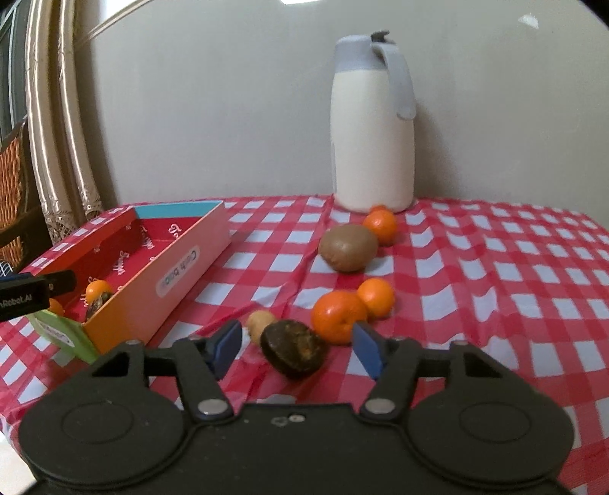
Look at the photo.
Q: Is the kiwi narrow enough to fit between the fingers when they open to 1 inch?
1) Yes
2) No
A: 2) No
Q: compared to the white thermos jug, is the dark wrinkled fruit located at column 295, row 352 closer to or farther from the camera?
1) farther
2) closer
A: 2) closer
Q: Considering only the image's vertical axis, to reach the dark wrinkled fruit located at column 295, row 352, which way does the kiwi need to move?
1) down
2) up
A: 1) down
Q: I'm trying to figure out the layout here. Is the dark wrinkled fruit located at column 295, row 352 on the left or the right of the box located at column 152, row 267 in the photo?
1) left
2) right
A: 2) right
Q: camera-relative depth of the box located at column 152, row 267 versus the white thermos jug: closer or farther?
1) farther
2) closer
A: 2) closer
